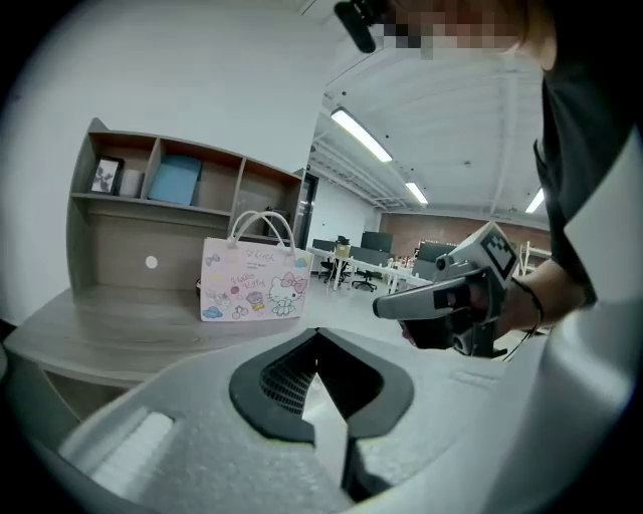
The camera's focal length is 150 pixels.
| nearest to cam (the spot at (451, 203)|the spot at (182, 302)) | The spot at (182, 302) |
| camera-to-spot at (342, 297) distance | 2.89 meters |
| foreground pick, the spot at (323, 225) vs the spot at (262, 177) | The spot at (262, 177) |
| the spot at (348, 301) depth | 2.74 meters |
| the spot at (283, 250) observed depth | 0.49 meters |
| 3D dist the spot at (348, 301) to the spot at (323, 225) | 2.23 meters |
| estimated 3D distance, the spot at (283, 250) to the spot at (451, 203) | 5.25 meters |
